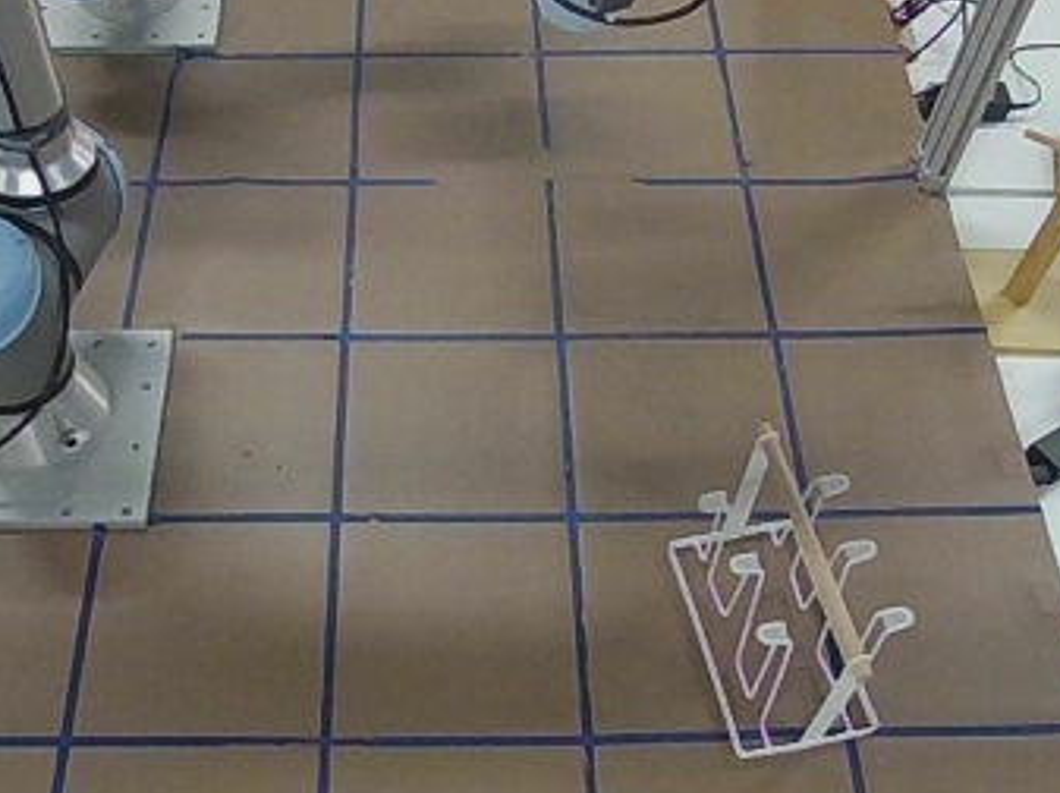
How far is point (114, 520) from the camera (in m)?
1.175
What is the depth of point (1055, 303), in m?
1.401
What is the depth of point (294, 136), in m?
1.462
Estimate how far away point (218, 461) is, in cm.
121.9
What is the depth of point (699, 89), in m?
1.503
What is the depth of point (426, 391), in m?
1.262
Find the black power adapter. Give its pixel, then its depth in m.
(1048, 454), 1.277 m
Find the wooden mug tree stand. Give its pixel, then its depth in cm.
(1033, 294), 139.1 cm
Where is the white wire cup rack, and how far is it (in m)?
(765, 586), 1.140 m
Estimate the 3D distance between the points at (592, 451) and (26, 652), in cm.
60.2
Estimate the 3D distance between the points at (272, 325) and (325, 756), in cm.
52.0
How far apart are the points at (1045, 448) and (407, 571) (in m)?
0.726
